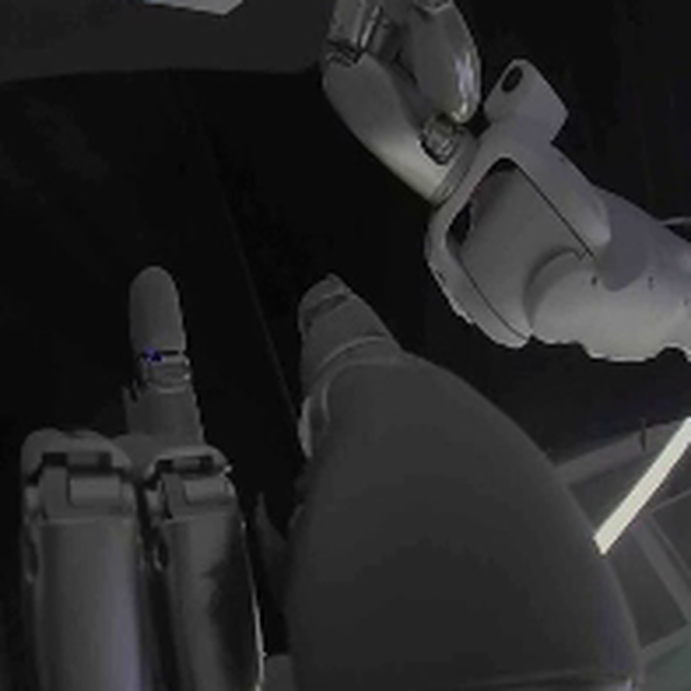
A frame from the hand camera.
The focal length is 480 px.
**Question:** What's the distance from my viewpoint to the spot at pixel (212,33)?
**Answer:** 439 mm

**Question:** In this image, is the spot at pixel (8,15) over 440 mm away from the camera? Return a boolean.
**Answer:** false

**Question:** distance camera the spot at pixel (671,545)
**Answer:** 2227 mm

